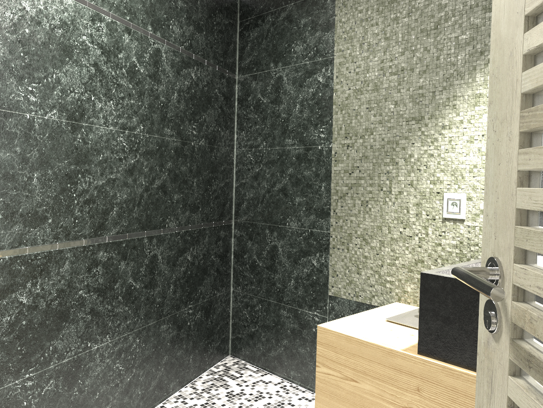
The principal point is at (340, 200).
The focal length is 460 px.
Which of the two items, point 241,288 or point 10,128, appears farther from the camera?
point 241,288

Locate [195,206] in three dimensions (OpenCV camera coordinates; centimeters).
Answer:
(-98, 4, 313)

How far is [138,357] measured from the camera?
2.63m

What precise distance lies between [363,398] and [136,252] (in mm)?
1483

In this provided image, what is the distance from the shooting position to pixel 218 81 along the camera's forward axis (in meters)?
3.35

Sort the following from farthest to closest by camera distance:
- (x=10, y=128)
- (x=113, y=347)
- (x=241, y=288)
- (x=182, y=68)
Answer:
(x=241, y=288)
(x=182, y=68)
(x=113, y=347)
(x=10, y=128)

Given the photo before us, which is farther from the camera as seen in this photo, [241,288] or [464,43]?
[241,288]

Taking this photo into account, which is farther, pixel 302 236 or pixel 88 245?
pixel 302 236

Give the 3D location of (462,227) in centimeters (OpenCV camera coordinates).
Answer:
(62, 13, 235)

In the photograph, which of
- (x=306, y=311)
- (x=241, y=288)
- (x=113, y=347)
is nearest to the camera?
(x=113, y=347)

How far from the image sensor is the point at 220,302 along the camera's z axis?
3.51m

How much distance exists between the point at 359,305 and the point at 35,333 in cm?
164

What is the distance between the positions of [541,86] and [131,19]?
2378 mm

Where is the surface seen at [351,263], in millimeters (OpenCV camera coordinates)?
(63, 387, 2842)

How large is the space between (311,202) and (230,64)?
51.1 inches

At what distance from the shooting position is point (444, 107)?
242 cm

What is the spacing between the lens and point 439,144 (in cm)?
244

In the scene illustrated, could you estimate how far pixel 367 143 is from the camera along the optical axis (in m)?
2.75

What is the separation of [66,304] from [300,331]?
1.48 m

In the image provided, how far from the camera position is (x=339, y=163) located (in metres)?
2.91

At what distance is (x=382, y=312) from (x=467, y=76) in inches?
50.2

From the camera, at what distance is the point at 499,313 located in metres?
0.85

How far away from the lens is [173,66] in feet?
9.31
